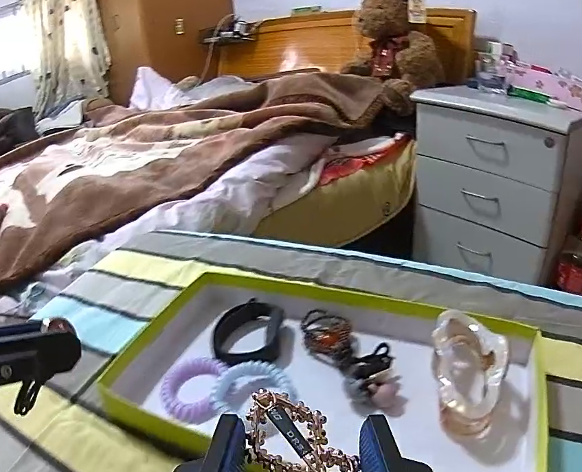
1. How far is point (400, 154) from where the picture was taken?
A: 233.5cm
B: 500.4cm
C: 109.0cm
C
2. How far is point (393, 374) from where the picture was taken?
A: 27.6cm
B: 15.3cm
A
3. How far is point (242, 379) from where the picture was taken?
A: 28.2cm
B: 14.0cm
A
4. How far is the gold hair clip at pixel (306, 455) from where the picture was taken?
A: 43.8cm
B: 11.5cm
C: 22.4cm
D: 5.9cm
B
